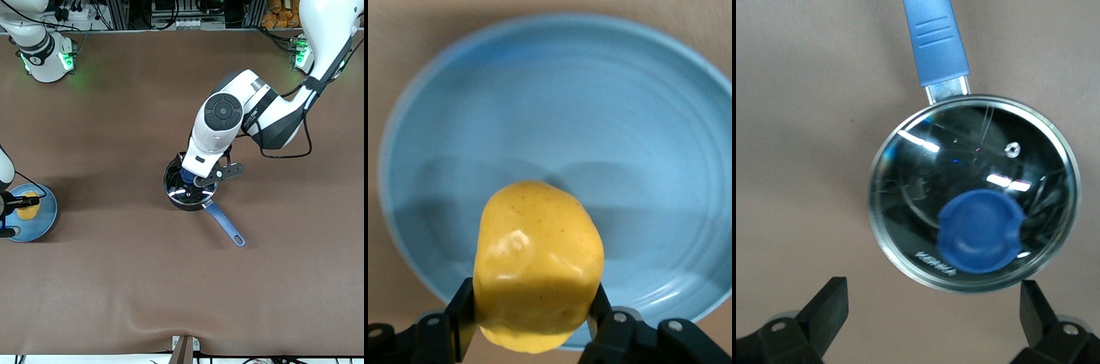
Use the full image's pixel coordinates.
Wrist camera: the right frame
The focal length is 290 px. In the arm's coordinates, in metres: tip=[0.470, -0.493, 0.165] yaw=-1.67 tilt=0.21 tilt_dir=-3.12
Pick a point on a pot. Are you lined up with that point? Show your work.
Pot: pixel (975, 192)
Where the gripper would land: (937, 227)
Error right in the image ≈ 0.028 m
Error up in the image ≈ 0.044 m
Image right, in the arm's axes = (cos(yaw), sin(yaw)) = (cos(-1.67), sin(-1.67)) = (-0.099, -0.995)
Image up, in the arm's axes = (-sin(yaw), cos(yaw)) = (0.995, -0.099)
Move = error right × image right + error up × image up = 0.028 × (-0.099, -0.995) + 0.044 × (0.995, -0.099) = (0.041, -0.032) m
New position = tip + move = (0.470, -0.493) + (0.041, -0.032) = (0.511, -0.525) m
Length of the move = √(0.041² + (-0.032)²) = 0.052 m
Lined up (within 0.02 m)? 0.052 ≥ 0.02, so no
